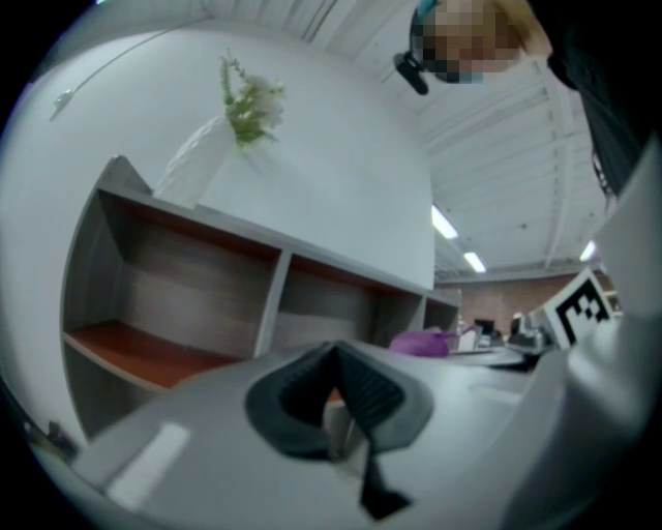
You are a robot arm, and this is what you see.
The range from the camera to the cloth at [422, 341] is 0.139 meters.
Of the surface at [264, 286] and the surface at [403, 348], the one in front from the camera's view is the surface at [403, 348].
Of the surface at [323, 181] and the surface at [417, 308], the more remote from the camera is the surface at [323, 181].
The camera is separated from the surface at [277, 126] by 0.337 meters.
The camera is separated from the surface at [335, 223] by 0.393 meters.
